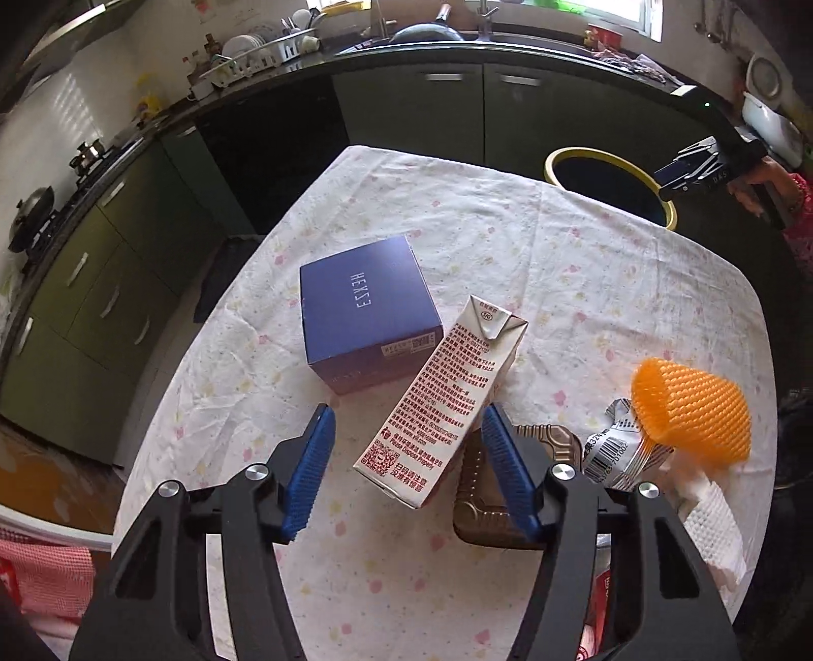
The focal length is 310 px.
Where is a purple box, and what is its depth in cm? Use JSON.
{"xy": [371, 322], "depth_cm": 17.4}
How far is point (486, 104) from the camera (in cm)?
61.8
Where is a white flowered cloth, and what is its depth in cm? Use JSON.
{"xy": [379, 579], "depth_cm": 14.9}
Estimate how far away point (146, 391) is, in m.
1.065
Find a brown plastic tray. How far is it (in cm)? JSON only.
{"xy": [481, 519], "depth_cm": 12.7}
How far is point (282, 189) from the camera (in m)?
1.057
